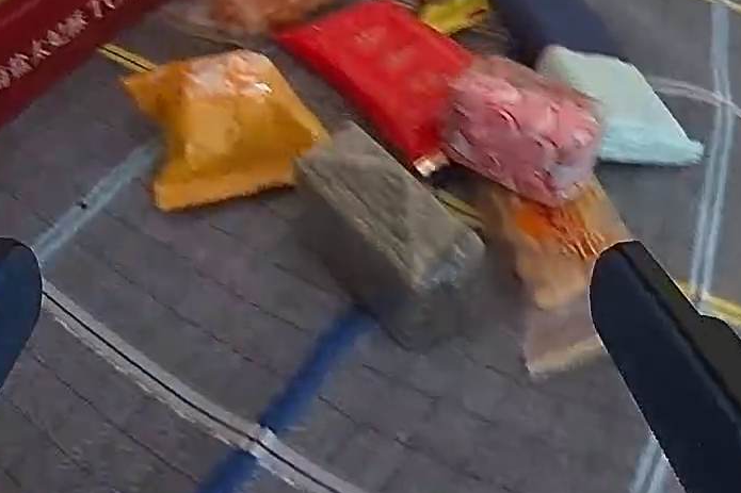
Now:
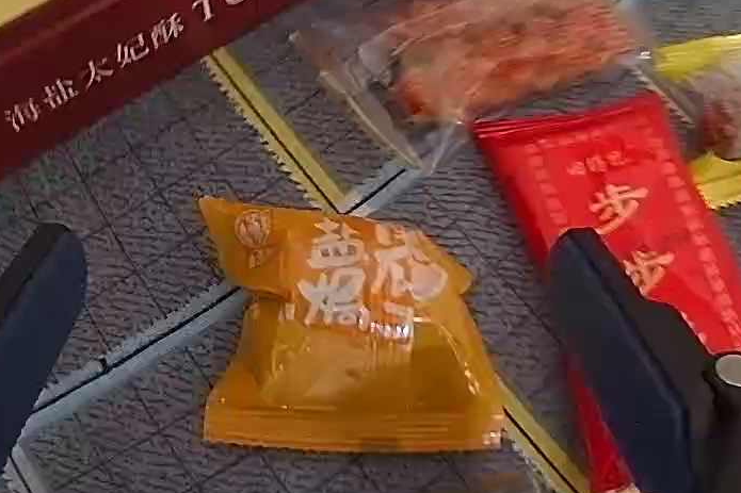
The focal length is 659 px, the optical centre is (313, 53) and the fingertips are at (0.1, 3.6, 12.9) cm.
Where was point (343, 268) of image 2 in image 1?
[211, 66]
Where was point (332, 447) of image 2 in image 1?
[241, 194]
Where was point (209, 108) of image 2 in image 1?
[110, 71]
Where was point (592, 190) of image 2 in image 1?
[351, 36]
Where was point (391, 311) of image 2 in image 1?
[244, 80]
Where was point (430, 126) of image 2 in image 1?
[244, 32]
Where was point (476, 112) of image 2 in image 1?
[269, 19]
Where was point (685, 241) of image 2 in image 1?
[417, 40]
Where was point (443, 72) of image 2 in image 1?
[243, 3]
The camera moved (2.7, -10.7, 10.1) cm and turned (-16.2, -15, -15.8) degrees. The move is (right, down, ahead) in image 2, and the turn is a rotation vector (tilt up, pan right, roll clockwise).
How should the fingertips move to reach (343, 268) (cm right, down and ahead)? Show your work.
In image 1: (211, 66)
Lens distortion: small
Without the rotation = (211, 66) rotated by (16.2, 15, 15.8) degrees = (410, -128)
Parallax in y = -128 - 268 = -396 px
Pixels from centre = -128 - 53 = -181 px
Depth = (focal length · move down - pixels from centre · move ahead) / parallax = (659 · (-10.7) - (-181) · 10.1) / (-396) = (-7051.3 - (-1828.1)) / (-396) = -5223.2 / (-396) = 13.2 cm
Right of the camera ≈ 0.6 cm
Down from the camera ≈ 4.5 cm
Offset = (right, down, depth) - fingertips = (0.6, 4.5, 13.2) - (0.1, 3.6, 12.9) = (0.5, 0.9, 0.3) cm
Between the fingers? yes
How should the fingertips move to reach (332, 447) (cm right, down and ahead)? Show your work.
In image 1: (241, 194)
Lens distortion: too large to triangulate
Estimated depth ≈ 13.1 cm
Right of the camera ≈ 0.4 cm
Down from the camera ≈ 9.0 cm
Offset = (right, down, depth) - fingertips = (0.4, 9.0, 13.1) - (0.1, 3.6, 12.9) = (0.3, 5.4, 0.2) cm
Between the fingers? no
